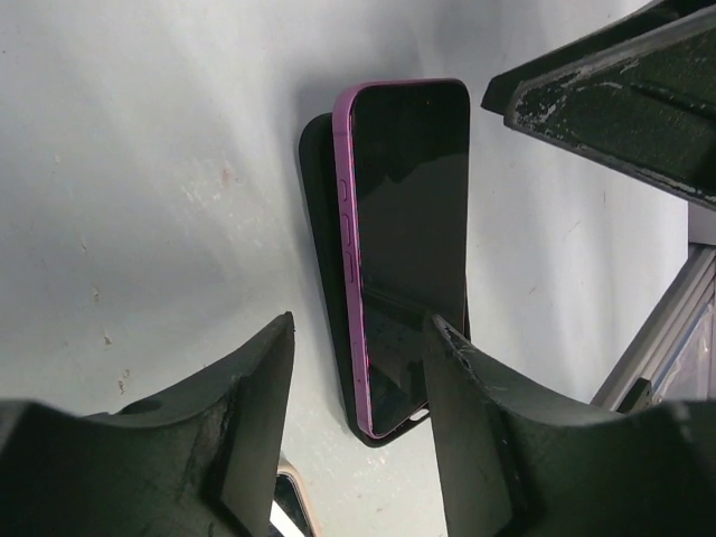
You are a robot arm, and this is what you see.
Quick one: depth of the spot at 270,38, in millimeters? 147 millimeters.
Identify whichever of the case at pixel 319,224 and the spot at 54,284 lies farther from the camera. The case at pixel 319,224.
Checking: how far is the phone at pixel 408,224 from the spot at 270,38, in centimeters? 8.3 centimeters.
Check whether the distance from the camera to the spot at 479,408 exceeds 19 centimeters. No.
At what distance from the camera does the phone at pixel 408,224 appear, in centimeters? 17.4 centimeters.
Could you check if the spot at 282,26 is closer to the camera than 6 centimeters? No.
